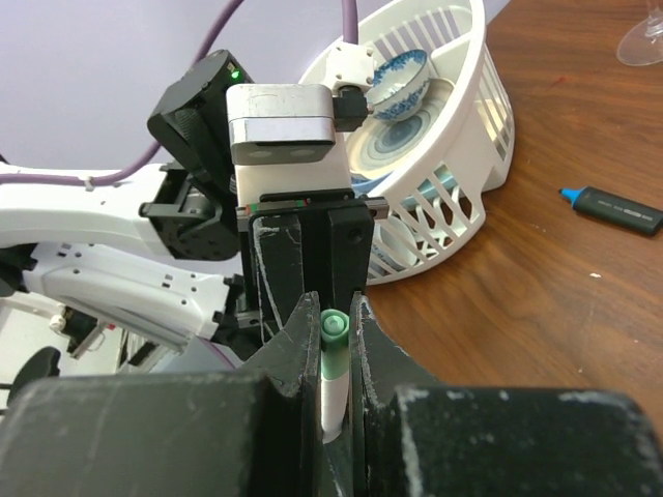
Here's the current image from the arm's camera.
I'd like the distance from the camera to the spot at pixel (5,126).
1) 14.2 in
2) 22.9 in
2)
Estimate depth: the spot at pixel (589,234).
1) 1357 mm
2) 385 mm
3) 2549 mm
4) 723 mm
2)
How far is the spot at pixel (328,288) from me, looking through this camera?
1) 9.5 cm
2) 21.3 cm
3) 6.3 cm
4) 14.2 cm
2)
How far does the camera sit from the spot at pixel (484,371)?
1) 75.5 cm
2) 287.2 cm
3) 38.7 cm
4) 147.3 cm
3)
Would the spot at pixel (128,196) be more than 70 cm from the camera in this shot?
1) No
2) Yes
1)
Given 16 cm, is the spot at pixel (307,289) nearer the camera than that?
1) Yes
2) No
2)
